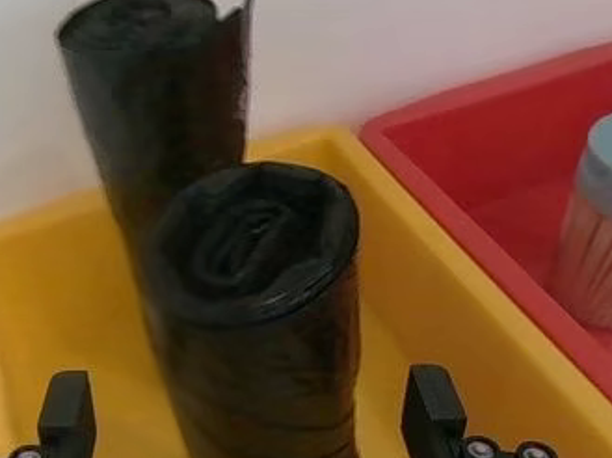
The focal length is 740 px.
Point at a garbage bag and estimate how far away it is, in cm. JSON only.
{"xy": [261, 349], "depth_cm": 13.4}
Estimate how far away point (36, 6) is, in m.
0.25
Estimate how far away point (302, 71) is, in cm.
31.2
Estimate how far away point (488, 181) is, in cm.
37.6
